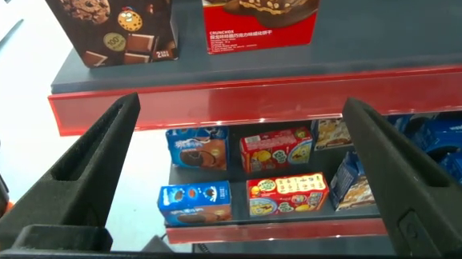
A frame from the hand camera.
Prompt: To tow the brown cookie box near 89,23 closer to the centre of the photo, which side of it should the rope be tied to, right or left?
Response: right

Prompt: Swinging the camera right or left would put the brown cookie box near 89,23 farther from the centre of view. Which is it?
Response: right

